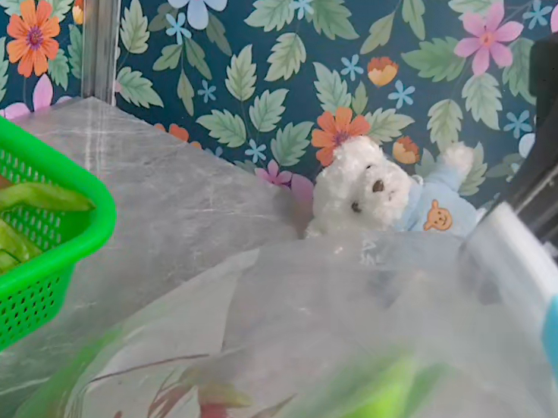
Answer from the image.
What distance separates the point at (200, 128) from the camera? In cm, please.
The point at (200, 128) sits about 81.5cm away.
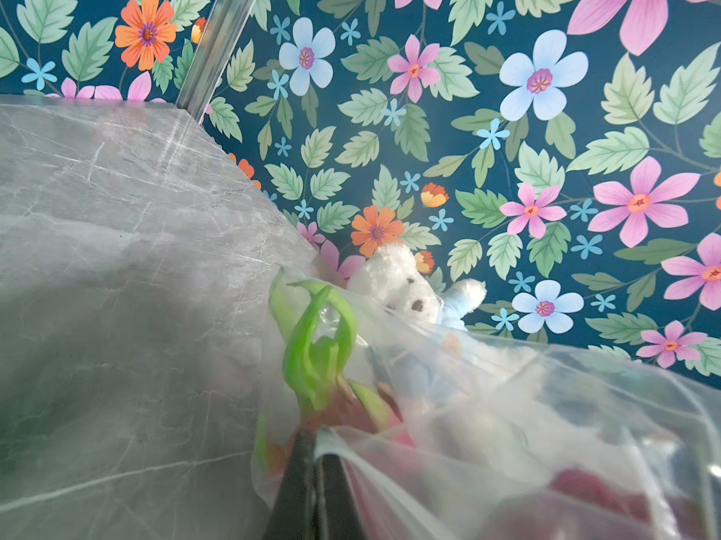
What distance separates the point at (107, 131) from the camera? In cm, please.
The point at (107, 131) sits about 30.5cm away.
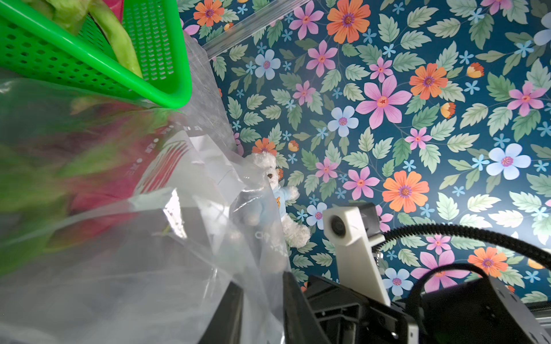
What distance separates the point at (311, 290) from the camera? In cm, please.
The point at (311, 290) sits about 16.4cm away.
